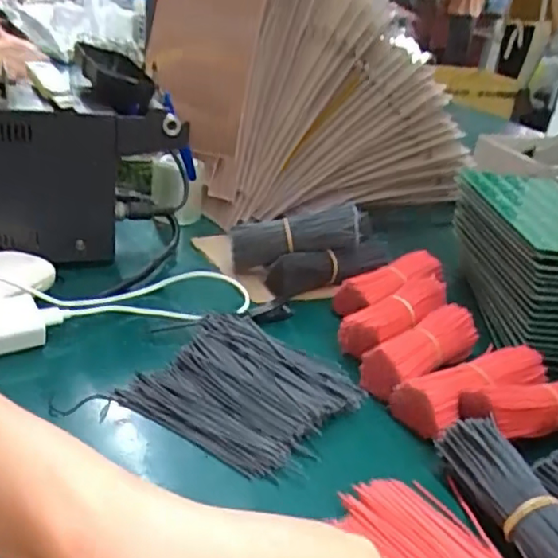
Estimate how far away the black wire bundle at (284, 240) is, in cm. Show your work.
Opposite edges: (231, 251), (360, 224)
Physical size: about 12.1 cm
Size in the image = sqrt((360 - 231)^2 + (251 - 224)^2) = 132 px
Focal length: about 620 px
Distance = focal length * physical size / size in the image = 620 * 12.1 / 132 = 56.8 cm
